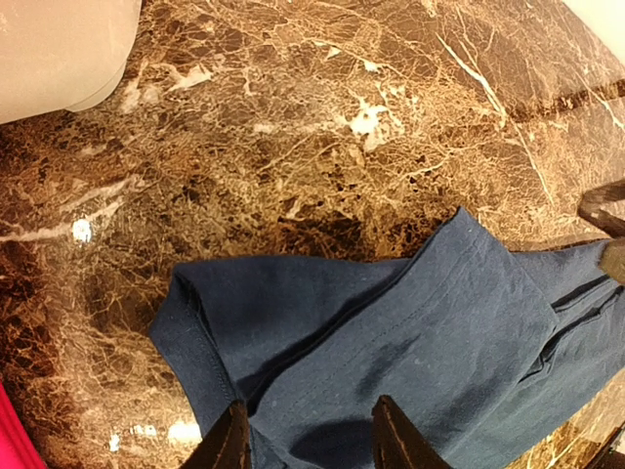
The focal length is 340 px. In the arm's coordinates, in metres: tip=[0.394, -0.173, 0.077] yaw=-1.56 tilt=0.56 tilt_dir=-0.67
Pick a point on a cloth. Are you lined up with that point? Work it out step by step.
Cloth: at (391, 333)
Going straight down, the gripper lands at: (277, 372)
Gap right in the image ≈ 0.051 m
Gap up in the image ≈ 0.010 m
Image right, in the arm's axes = (cos(yaw), sin(yaw)) = (cos(-1.56), sin(-1.56)) = (0.011, -1.000)
Image up, in the arm's axes = (-sin(yaw), cos(yaw)) = (1.000, 0.011)
Move = gap right × image right + gap up × image up = 0.051 × (0.011, -1.000) + 0.010 × (1.000, 0.011) = (0.011, -0.051) m
Target = tip + move = (0.394, -0.173) + (0.011, -0.051) = (0.405, -0.224) m
Distance to move = √(0.011² + (-0.051)²) = 0.052 m
Lined up (within 0.02 m)? 0.052 ≥ 0.02, so no
